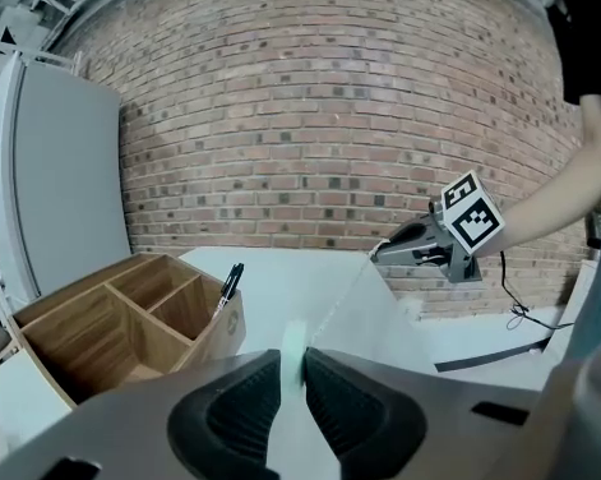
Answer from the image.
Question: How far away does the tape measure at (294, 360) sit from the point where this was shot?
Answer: 0.096 m

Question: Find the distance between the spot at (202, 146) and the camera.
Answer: 0.709 m

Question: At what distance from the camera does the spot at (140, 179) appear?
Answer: 0.753 m

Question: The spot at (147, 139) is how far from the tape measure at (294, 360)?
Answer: 1.081 m

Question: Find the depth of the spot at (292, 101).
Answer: 0.651 m

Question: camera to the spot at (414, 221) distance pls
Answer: 0.306 m

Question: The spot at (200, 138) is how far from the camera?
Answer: 0.701 m

